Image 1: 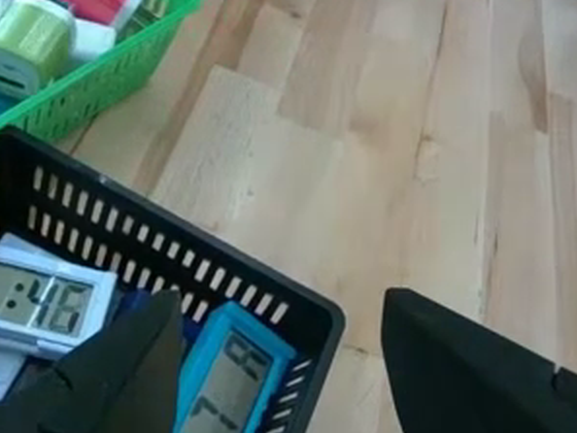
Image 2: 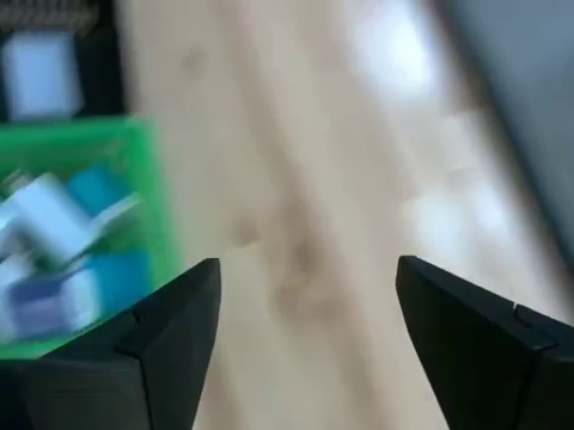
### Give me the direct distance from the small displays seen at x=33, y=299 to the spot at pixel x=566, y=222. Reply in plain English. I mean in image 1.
The segment joining the small displays seen at x=33, y=299 and the spot at pixel x=566, y=222 has a length of 0.31 meters.

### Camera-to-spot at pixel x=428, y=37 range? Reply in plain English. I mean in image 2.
The spot at pixel x=428, y=37 is at a depth of 0.40 meters.

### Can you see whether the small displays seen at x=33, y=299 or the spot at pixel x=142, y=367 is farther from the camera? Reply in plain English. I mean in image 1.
As for the small displays seen at x=33, y=299 and the spot at pixel x=142, y=367, the farther away is the small displays seen at x=33, y=299.

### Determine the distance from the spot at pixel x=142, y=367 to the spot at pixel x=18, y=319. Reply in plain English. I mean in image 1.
The direct distance between the spot at pixel x=142, y=367 and the spot at pixel x=18, y=319 works out to 0.17 meters.

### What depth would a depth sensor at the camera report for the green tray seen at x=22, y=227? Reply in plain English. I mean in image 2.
The estimated depth of the green tray seen at x=22, y=227 from the camera is 0.20 meters.

